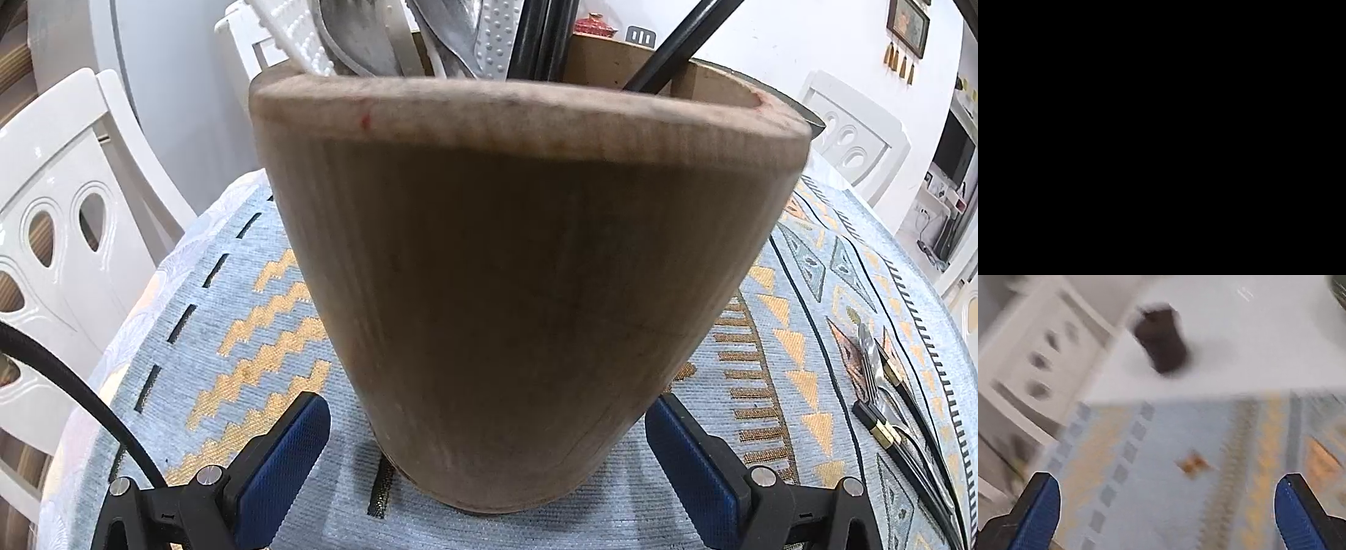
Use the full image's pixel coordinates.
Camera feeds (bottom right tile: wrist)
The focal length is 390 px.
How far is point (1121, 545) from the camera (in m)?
0.420
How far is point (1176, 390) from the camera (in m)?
0.599
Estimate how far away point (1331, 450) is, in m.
0.411
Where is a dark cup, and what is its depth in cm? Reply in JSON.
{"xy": [1162, 337], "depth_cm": 58.1}
